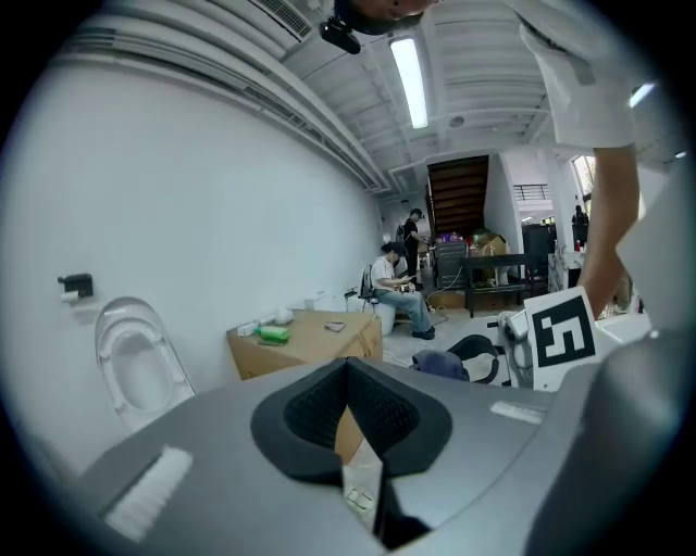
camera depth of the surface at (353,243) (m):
2.59
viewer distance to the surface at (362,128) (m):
1.85
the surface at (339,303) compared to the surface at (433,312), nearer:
surface at (339,303)
